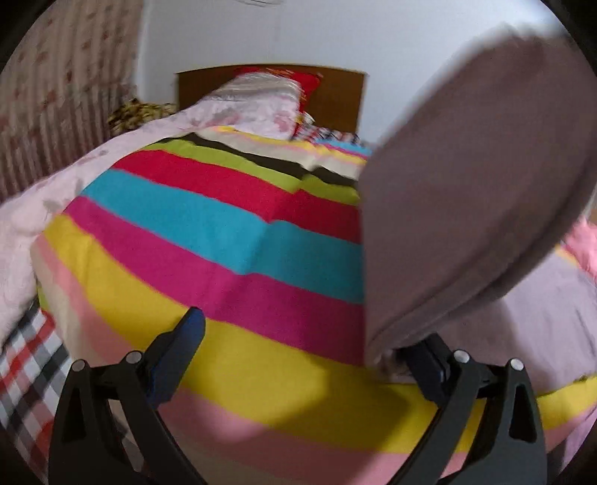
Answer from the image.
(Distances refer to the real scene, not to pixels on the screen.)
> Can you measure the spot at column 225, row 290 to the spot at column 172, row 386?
About 0.079 meters
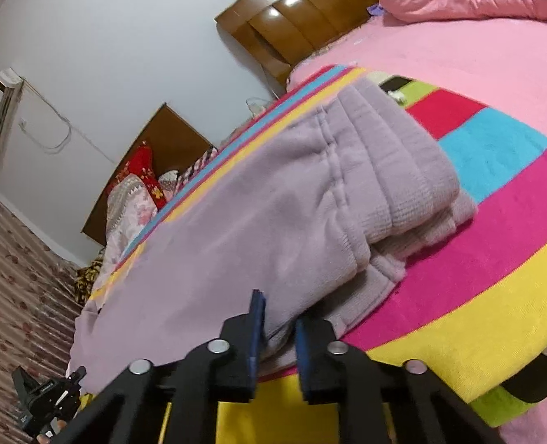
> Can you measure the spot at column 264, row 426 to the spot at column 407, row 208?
About 0.132 meters
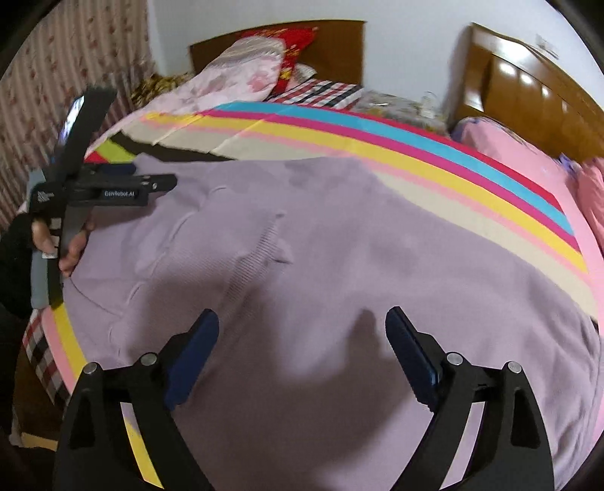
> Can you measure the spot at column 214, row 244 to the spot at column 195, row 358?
About 0.085 meters
